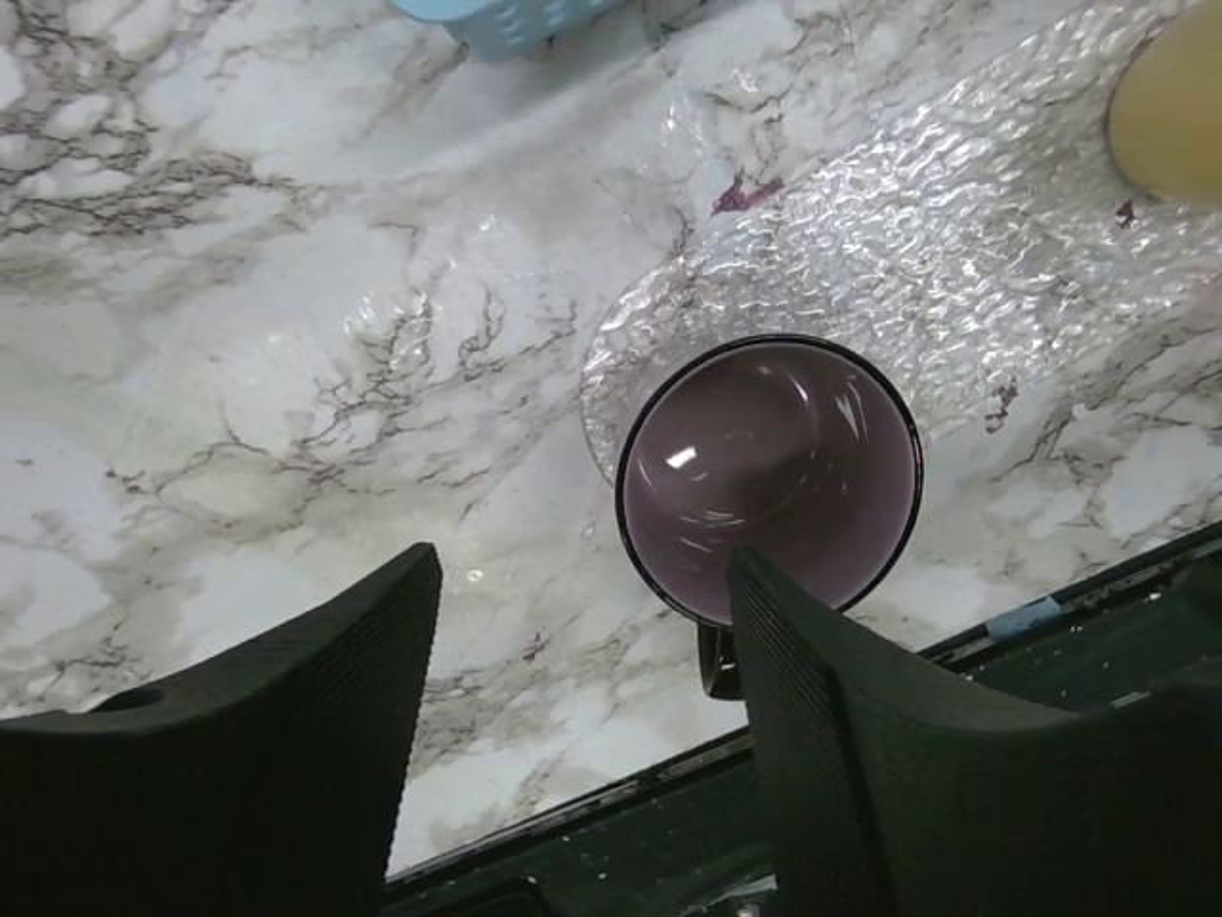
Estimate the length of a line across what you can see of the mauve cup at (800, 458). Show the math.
Physical size ≈ 8.8 cm
Endpoints: (647, 582), (891, 386)
Size in pixels = sqrt((891 - 647)^2 + (582 - 386)^2) = 313 px
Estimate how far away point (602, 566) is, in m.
0.32
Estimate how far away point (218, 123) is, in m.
0.27
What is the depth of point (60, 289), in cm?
28.0
